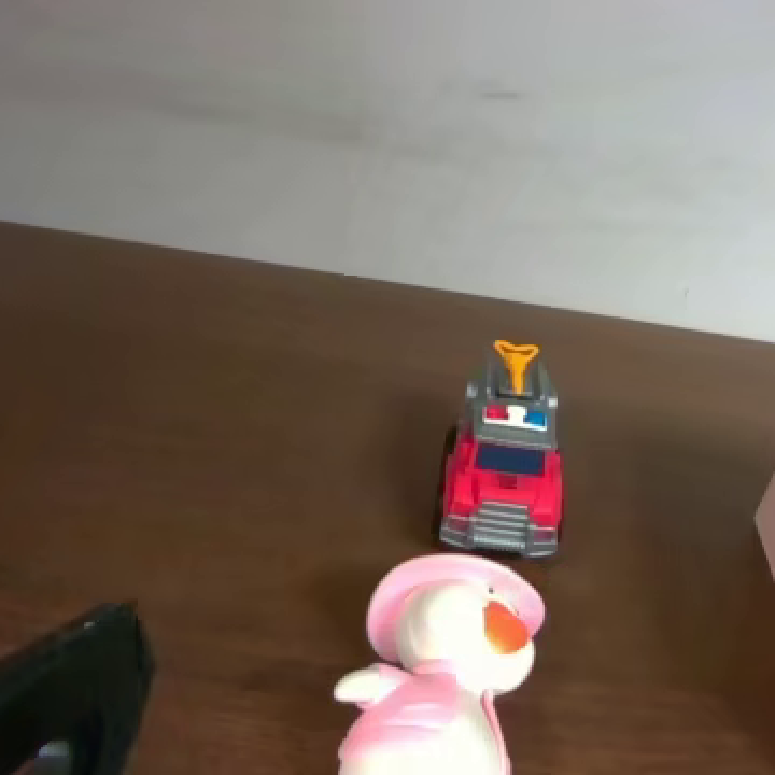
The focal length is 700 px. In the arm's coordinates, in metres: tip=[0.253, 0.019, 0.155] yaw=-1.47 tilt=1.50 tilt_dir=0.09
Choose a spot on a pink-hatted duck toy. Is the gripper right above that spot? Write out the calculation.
Pink-hatted duck toy: pixel (455, 612)
Where the gripper would land: below the picture
Error right in the picture ≈ 0.006 m
Error up in the picture ≈ 0.102 m
Picture right, in the arm's axes = (cos(yaw), sin(yaw)) = (cos(-1.47), sin(-1.47)) = (0.101, -0.995)
Picture up, in the arm's axes = (-sin(yaw), cos(yaw)) = (0.995, 0.101)
Move = error right × picture right + error up × picture up = 0.006 × (0.101, -0.995) + 0.102 × (0.995, 0.101) = (0.102, 0.004) m
New position = tip + move = (0.253, 0.019) + (0.102, 0.004) = (0.355, 0.023) m
Length of the move = √(0.102² + 0.004²) = 0.102 m
Lined up (within 0.02 m)? 0.102 ≥ 0.02, so no
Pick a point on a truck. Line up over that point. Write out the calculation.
Truck: pixel (498, 515)
Where the gripper would land: below the picture
Error right in the picture ≈ 0.026 m
Error up in the picture ≈ 0.182 m
Picture right, in the arm's axes = (cos(yaw), sin(yaw)) = (cos(-1.47), sin(-1.47)) = (0.101, -0.995)
Picture up, in the arm's axes = (-sin(yaw), cos(yaw)) = (0.995, 0.101)
Move = error right × picture right + error up × picture up = 0.026 × (0.101, -0.995) + 0.182 × (0.995, 0.101) = (0.184, -0.007) m
New position = tip + move = (0.253, 0.019) + (0.184, -0.007) = (0.437, 0.012) m
Length of the move = √(0.184² + (-0.007)²) = 0.184 m
Already lined up (within 0.02 m)? 0.184 ≥ 0.02, so no
